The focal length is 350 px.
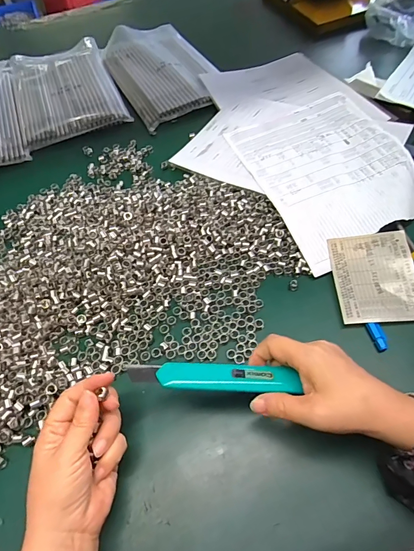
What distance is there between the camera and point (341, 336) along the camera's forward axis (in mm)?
373

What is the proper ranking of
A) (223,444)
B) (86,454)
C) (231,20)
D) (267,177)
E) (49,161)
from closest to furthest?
(86,454) → (223,444) → (267,177) → (49,161) → (231,20)

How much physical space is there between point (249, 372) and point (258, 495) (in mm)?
107

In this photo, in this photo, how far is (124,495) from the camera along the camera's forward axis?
316mm

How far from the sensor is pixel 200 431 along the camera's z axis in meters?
0.337

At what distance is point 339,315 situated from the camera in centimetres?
38.1

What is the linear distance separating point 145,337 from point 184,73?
537 mm

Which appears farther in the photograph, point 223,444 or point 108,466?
point 223,444

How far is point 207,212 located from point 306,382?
26.2 centimetres

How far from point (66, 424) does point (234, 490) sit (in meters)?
0.154

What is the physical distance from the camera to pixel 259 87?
2.147 feet

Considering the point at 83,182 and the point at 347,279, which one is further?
the point at 83,182

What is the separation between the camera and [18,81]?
718 mm

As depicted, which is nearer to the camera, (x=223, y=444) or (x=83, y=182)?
(x=223, y=444)

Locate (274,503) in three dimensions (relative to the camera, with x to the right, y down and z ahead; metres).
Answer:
(0.057, 0.193, 0.297)

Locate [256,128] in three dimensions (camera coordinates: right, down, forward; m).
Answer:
(0.079, -0.236, 0.558)

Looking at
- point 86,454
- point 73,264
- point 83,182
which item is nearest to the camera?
point 86,454

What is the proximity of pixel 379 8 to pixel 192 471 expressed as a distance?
930mm

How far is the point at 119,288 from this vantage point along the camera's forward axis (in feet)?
1.377

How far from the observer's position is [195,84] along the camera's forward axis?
65.0 cm

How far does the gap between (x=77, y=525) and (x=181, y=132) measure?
0.544m

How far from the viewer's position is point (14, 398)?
1.186 feet

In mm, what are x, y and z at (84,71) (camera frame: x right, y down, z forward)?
(-247, -416, 723)
